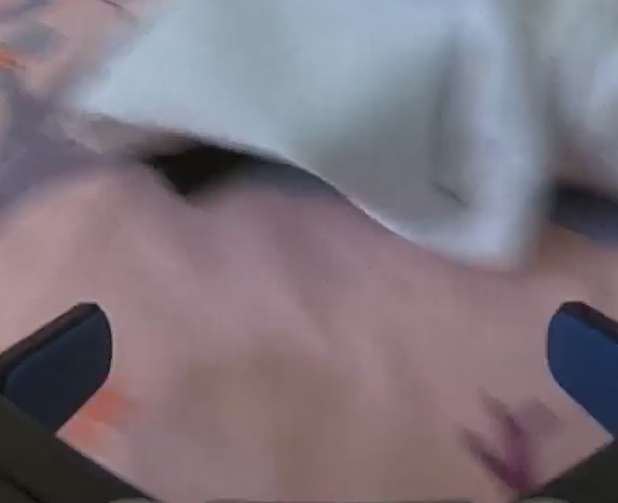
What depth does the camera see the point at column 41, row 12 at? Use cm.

About 25 cm.

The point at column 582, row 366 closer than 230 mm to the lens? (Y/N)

Y.

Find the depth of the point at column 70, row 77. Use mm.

About 204 mm.

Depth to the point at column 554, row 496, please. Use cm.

About 6 cm.

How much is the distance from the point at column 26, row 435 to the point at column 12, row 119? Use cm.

About 14 cm.

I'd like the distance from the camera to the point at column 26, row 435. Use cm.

About 8 cm.

